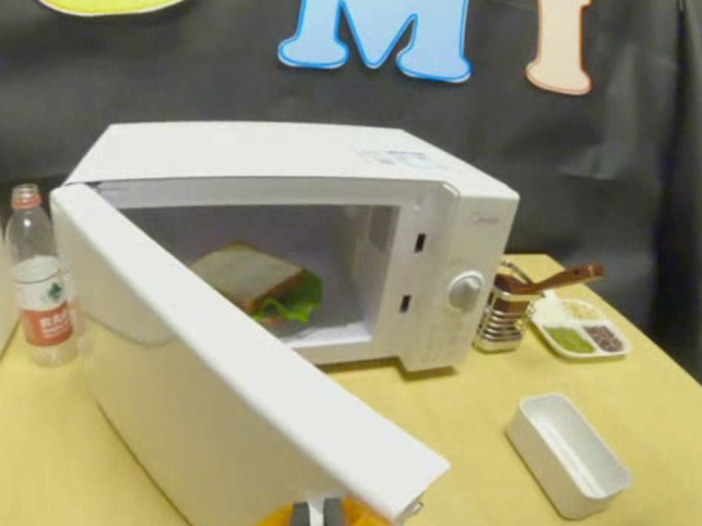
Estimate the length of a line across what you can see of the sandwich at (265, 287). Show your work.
Physical size ≈ 17.0 cm
Opposite edges: (199, 260), (316, 309)
Apparent size = sqrt((316 - 199)^2 + (309 - 260)^2) = 127 px
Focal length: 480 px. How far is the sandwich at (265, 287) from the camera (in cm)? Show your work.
Distance = focal length * physical size / apparent size = 480 * 17.0 / 127 = 64.3 cm
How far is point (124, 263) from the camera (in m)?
0.24
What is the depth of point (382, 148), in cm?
55.8
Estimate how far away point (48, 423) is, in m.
0.45
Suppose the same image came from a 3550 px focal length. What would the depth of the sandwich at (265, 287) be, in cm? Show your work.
Distance = focal length * physical size / apparent size = 3550 * 17.0 / 127 = 475.2 cm
